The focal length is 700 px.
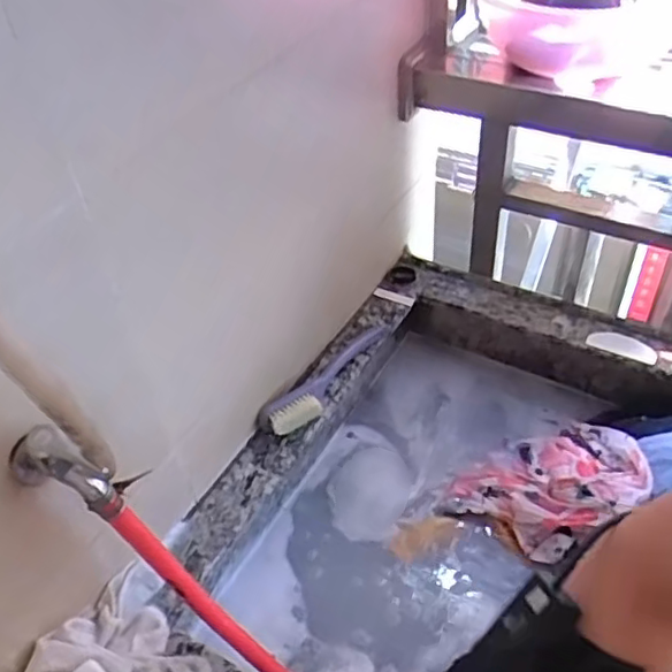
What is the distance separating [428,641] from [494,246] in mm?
562

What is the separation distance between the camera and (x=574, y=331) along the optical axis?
0.946 metres

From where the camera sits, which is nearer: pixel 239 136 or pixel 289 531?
pixel 289 531

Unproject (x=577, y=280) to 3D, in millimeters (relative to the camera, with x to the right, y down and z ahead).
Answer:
(338, -78, 985)

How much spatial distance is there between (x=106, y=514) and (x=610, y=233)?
2.282ft

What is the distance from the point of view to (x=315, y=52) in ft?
2.974

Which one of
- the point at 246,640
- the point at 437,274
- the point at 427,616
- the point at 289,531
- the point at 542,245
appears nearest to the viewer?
the point at 246,640

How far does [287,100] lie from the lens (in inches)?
40.23

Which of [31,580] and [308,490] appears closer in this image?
[31,580]

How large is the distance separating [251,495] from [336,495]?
0.172m

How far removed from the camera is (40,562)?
1.941 ft

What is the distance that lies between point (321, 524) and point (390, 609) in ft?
0.480

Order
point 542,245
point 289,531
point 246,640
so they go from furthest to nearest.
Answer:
point 542,245
point 289,531
point 246,640

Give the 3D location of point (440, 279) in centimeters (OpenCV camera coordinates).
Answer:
(15.4, -8.4, 103.9)

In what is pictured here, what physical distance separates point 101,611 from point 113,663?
0.064 m

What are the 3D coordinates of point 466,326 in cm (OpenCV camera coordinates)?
(19.7, -1.5, 106.3)

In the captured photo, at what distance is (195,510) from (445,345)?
0.492 m

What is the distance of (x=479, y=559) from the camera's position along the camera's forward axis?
830 millimetres

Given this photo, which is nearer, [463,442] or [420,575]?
[420,575]

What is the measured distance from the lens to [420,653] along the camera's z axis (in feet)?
2.510

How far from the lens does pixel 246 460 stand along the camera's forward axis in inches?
32.46

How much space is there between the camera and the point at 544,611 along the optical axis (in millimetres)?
397

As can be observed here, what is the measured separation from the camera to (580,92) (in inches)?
33.28
